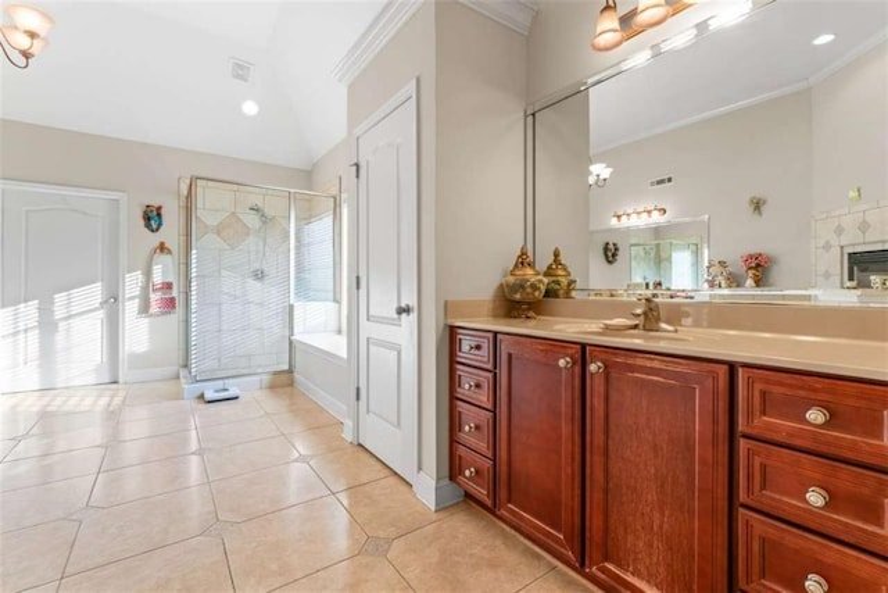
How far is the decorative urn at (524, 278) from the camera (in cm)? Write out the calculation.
Edge pixels: (524, 246), (528, 318)
Real span ≈ 37.0 cm
Span in the image = √((528 − 524)² + (318 − 246)²) = 72 px
Focal length ≈ 390 px
Depth = focal length × real span / span in the image = 390 × 37.0 / 72 = 200.4 cm
